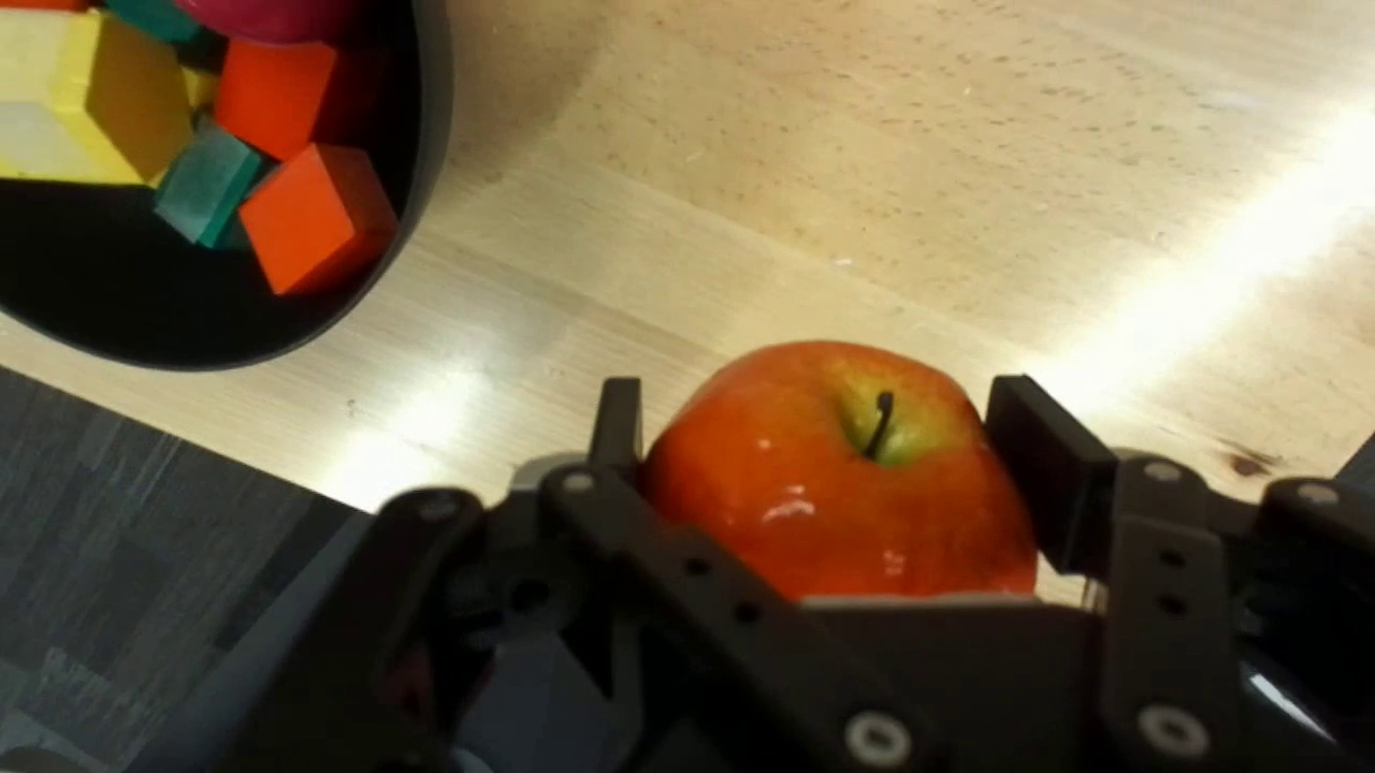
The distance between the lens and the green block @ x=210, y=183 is 225 millimetres.
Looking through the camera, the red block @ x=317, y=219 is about 216 millimetres away.
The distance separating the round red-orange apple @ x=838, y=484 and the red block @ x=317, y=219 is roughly 164 millimetres.
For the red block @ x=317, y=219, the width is 42 millimetres.
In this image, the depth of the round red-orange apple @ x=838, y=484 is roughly 132 millimetres.
